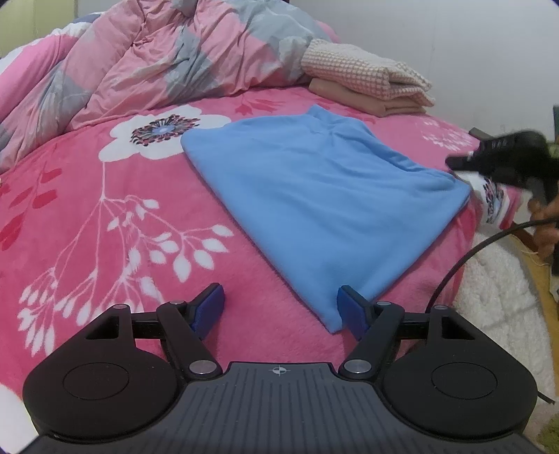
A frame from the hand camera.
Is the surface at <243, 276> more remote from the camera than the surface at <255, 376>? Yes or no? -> Yes
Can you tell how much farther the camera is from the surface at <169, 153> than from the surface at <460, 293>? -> 0.111 metres
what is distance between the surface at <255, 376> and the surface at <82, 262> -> 0.194 metres
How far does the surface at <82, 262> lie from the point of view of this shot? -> 0.170 metres
